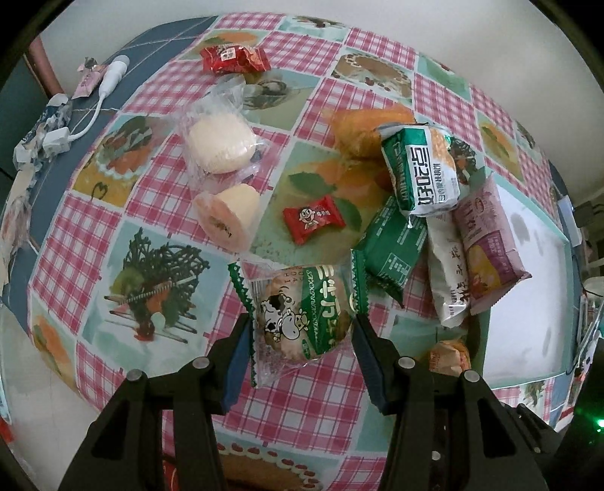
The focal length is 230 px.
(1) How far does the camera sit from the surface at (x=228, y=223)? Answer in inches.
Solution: 5.6 in from the camera.
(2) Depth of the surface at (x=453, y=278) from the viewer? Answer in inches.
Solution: The camera is 5.9 in from the surface at (x=453, y=278).
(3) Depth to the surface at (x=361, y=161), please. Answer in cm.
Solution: 18.5 cm or so.
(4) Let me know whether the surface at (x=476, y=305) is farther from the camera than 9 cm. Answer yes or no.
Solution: Yes
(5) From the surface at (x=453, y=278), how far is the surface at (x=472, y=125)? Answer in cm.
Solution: approx 28.5 cm
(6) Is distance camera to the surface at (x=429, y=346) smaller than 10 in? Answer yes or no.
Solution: Yes
